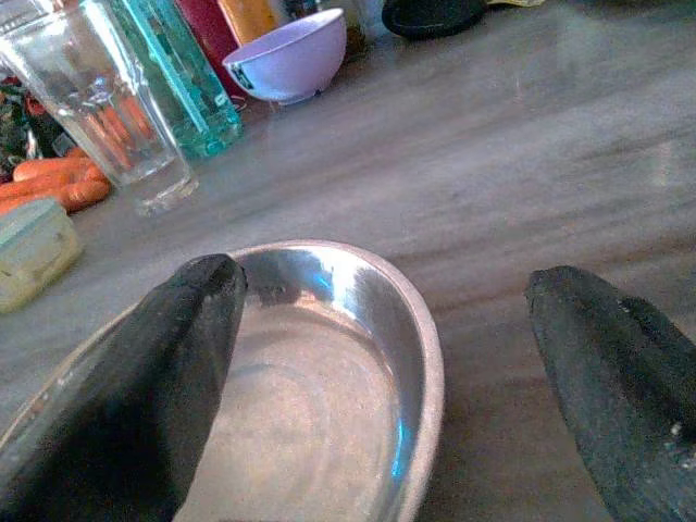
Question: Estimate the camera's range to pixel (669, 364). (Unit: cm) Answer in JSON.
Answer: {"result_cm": 6.2}

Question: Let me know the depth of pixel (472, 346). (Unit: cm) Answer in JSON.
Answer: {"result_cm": 13.8}

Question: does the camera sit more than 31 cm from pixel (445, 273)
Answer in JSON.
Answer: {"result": false}

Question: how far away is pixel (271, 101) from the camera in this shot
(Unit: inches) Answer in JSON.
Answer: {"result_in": 18.7}

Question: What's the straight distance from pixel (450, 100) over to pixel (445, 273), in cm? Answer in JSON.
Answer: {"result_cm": 17.5}

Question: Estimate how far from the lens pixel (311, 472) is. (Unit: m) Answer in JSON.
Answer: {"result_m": 0.125}

